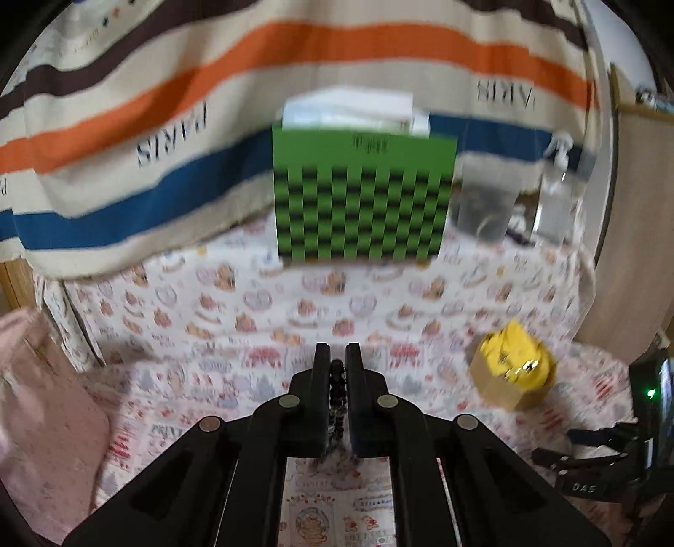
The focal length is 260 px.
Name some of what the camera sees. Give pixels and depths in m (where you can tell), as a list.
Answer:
- clear tub (485, 202)
- black beaded bracelet (337, 391)
- spray bottle (560, 189)
- pink cushion (42, 400)
- striped cloth (253, 63)
- green checkered box (362, 198): 0.232 m

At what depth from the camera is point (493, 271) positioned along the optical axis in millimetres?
318

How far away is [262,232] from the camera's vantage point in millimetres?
318

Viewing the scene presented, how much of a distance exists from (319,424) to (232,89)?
297 millimetres

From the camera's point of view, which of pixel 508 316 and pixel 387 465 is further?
pixel 508 316

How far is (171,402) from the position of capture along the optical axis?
246 millimetres

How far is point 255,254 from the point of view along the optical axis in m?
0.28

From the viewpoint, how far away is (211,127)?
8.38 inches

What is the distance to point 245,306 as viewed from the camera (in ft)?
1.03

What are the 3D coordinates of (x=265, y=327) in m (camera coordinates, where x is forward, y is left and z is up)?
(0.336, 0.097, -0.060)

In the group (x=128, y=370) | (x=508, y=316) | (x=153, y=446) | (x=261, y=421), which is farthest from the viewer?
(x=508, y=316)

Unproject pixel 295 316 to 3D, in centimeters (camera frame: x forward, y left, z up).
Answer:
(33.0, 5.3, -4.3)

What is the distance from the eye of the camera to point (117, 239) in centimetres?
24.6

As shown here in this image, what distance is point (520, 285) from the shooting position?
0.34 m

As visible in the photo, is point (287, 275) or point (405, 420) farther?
point (287, 275)

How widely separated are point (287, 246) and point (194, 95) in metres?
0.23

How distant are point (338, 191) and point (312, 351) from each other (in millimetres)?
192

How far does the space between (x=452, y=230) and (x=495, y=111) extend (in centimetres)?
21.8
